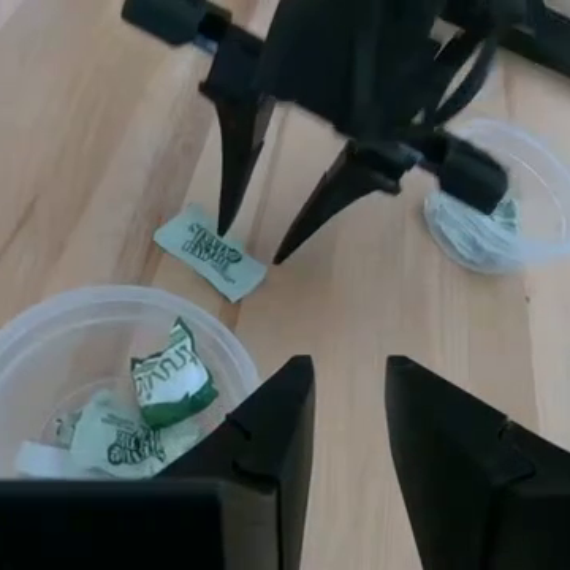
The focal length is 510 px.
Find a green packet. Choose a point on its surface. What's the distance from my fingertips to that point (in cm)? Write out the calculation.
Where the fingertips would meet: pixel (347, 376), depth ≈ 10.9 cm
Green packet: pixel (176, 393), depth ≈ 21.0 cm
Forward = object depth - fingertip depth = 21.0 - 10.9 = 10.1 cm
Right of the fingertips ≈ -6.0 cm
Down from the fingertips ≈ 2.4 cm
Total distance = sqrt(forward^2 + right^2 + down^2) = sqrt(10.1^2 + (-6.0)^2 + 2.4^2) = 12.0 cm
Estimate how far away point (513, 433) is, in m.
0.07
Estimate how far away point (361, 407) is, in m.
0.27
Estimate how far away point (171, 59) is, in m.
0.35
